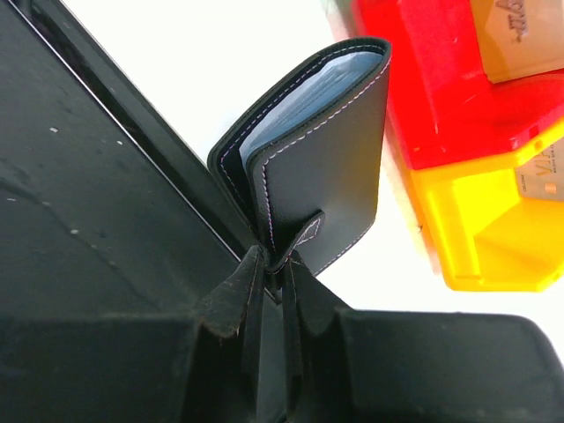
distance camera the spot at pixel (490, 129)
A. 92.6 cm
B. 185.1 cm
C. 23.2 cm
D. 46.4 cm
C
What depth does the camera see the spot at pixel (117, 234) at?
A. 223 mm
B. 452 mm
A
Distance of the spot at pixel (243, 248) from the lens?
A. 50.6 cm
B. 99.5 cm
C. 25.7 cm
C
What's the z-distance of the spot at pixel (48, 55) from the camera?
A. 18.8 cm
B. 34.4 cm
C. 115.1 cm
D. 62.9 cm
A
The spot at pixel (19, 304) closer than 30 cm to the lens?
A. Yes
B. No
A
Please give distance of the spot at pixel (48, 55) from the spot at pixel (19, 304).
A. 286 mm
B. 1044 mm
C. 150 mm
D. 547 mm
C
